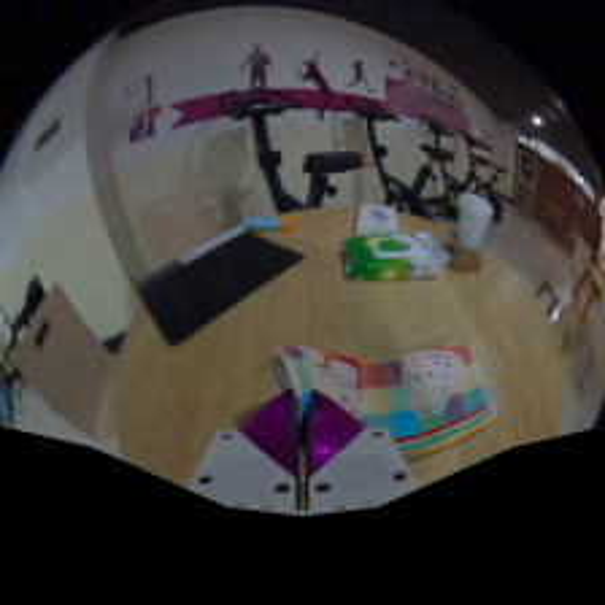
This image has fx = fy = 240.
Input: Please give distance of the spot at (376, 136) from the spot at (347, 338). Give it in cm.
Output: 262.7
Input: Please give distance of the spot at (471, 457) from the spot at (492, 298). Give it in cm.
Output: 33.2
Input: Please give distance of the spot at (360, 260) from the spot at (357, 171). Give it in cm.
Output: 224.0
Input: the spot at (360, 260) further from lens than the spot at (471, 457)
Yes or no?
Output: Yes.
